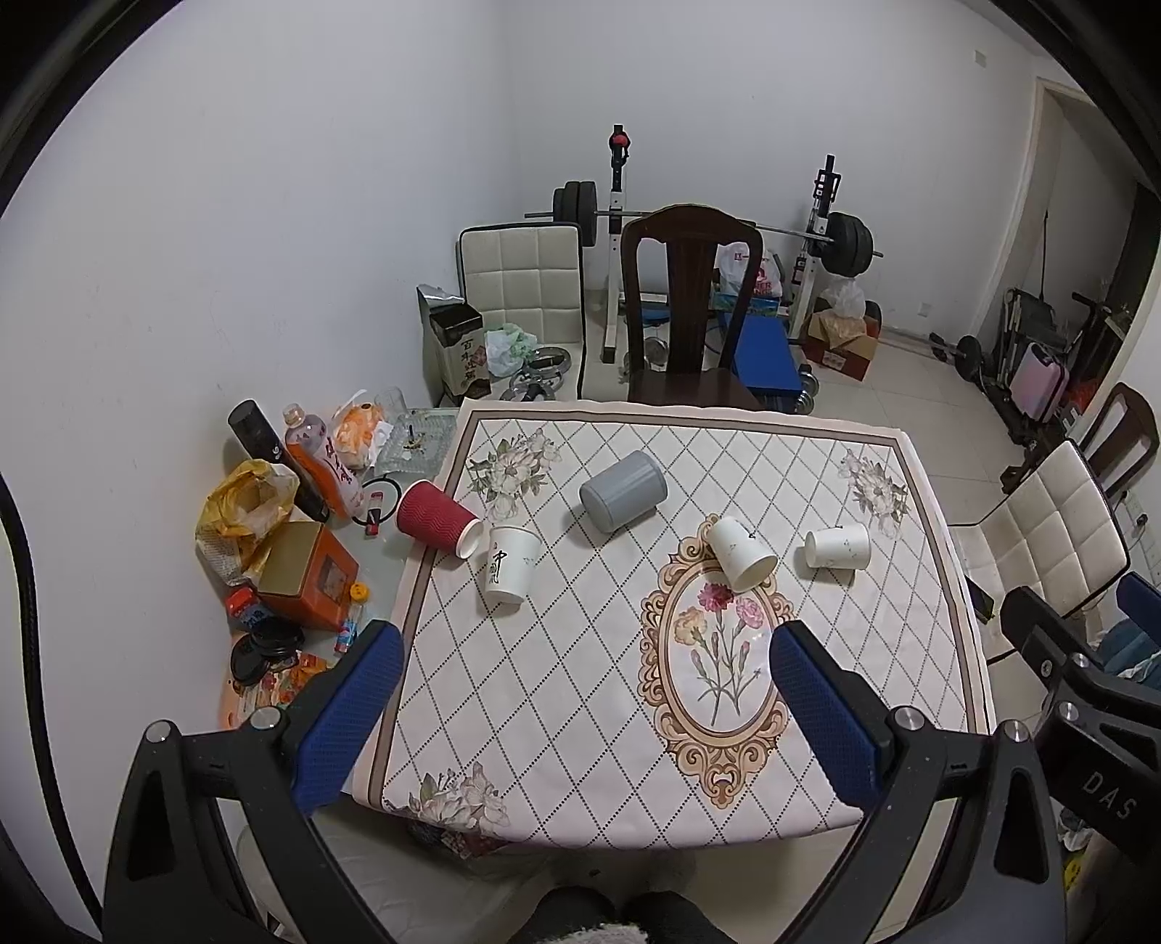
the grey cup at (x=630, y=486) width, estimated - 78 millimeters.
the grey cup at (x=630, y=486) len - 118 millimeters.
depth of the grey cup at (x=630, y=486) - 597 millimeters.
measured depth of the orange box at (x=308, y=575) - 485 millimeters.
the red cup at (x=429, y=515) observed depth - 583 millimeters.
